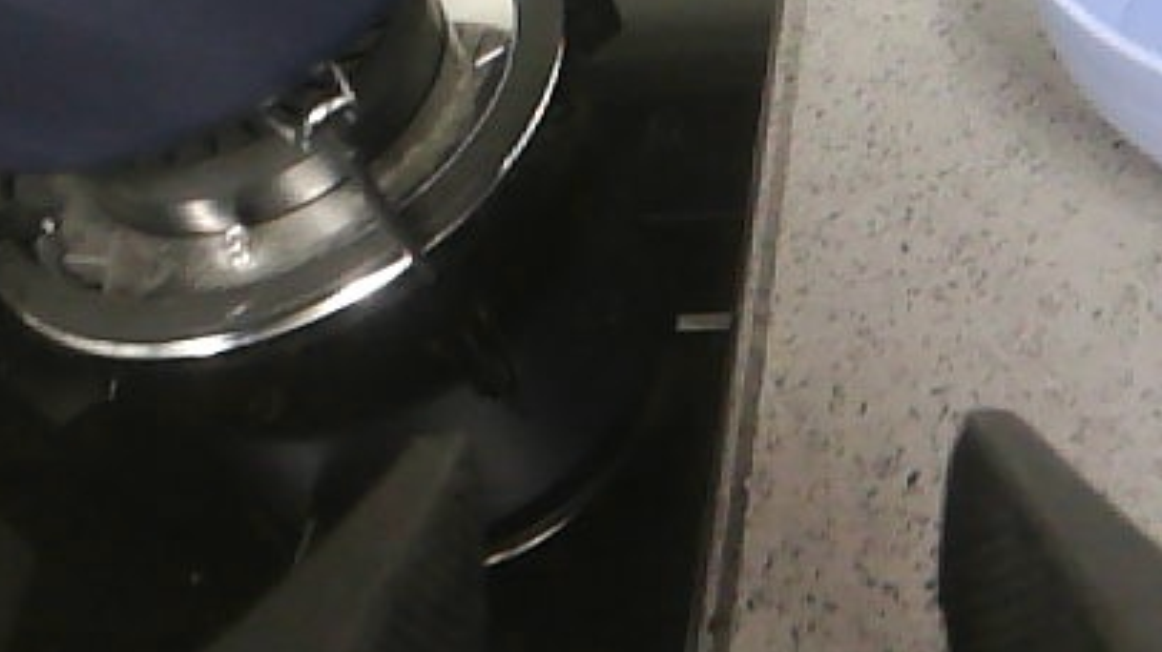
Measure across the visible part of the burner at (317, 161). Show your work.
True size ≈ 16.1 cm
Edges: (26, 319), (563, 29)
Size in pixels = sqrt((563 - 26)^2 + (319 - 29)^2) = 610 px
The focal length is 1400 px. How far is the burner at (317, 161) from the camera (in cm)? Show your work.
Depth = focal length * true size / size in pixels = 1400 * 16.1 / 610 = 37.0 cm
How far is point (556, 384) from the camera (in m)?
0.33
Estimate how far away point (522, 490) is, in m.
0.31
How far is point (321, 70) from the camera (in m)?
0.33
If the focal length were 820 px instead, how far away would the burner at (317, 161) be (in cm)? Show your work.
Depth = focal length * true size / size in pixels = 820 * 16.1 / 610 = 21.6 cm
